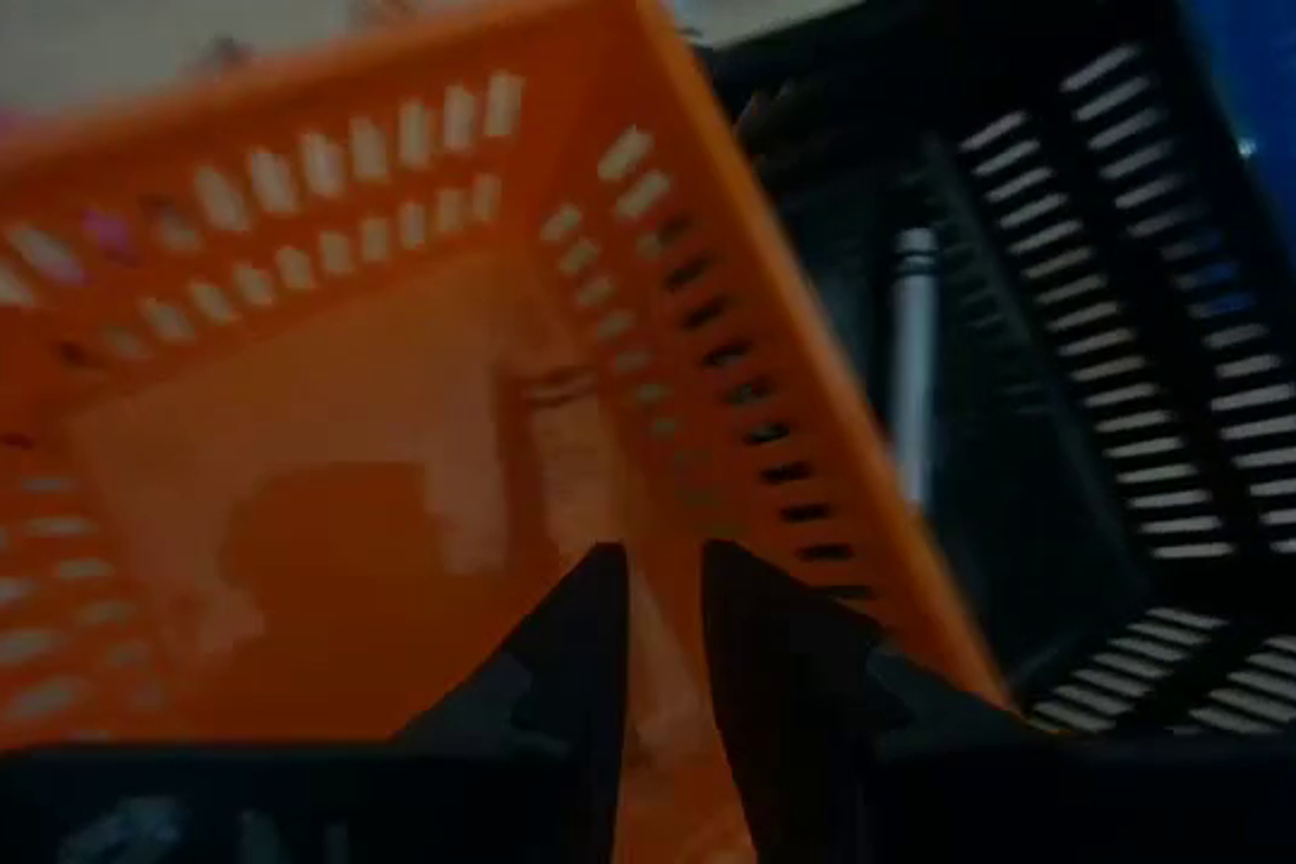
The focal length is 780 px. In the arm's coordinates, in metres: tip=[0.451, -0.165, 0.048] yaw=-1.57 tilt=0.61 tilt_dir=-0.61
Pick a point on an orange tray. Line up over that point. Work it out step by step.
Orange tray: pixel (310, 457)
Spot straight below the gripper: (566, 568)
Error right in the picture ≈ -0.048 m
Error up in the picture ≈ 0.019 m
Picture right, in the arm's axes = (cos(yaw), sin(yaw)) = (cos(-1.57), sin(-1.57)) = (0.001, -1.000)
Picture up, in the arm's axes = (-sin(yaw), cos(yaw)) = (1.000, 0.001)
Move = error right · picture right + error up · picture up = -0.048 · (0.001, -1.000) + 0.019 · (1.000, 0.001) = (0.019, 0.048) m
New position = tip + move = (0.451, -0.165) + (0.019, 0.048) = (0.470, -0.117) m
Distance to move = √(0.019² + 0.048²) = 0.052 m
Already lined up (within 0.02 m)? 0.052 ≥ 0.02, so no
